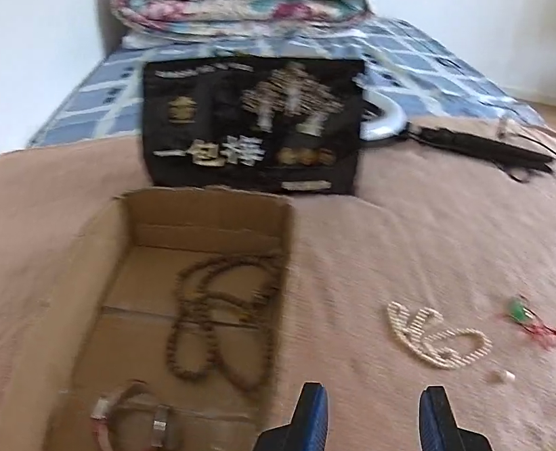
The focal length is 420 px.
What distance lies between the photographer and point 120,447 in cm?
23.8

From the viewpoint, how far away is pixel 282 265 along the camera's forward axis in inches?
13.74

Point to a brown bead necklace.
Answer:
(213, 343)

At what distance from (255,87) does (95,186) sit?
232 millimetres

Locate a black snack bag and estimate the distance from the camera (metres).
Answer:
(251, 132), 0.430 metres

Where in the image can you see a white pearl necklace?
[441, 338]

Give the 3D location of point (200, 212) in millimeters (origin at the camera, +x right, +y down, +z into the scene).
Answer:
(-68, -12, 366)

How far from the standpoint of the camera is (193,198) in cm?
36.0

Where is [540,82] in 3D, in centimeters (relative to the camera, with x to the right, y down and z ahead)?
(126.0, -78.7, 172.8)

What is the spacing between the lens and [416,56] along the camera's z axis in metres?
1.036

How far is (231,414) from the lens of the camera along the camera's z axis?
26.0cm

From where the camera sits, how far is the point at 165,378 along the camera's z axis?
0.926 ft

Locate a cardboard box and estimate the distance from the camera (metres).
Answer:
(51, 332), 0.267 metres

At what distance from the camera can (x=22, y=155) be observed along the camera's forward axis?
0.539 m

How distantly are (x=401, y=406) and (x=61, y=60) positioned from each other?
0.915 meters

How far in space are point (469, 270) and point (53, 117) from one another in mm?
781

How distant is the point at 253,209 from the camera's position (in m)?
0.355

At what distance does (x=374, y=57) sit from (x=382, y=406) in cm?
91.4

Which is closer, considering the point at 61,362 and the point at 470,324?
the point at 61,362

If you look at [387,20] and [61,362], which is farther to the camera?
[387,20]

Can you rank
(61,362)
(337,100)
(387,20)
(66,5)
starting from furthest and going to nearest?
1. (387,20)
2. (66,5)
3. (337,100)
4. (61,362)
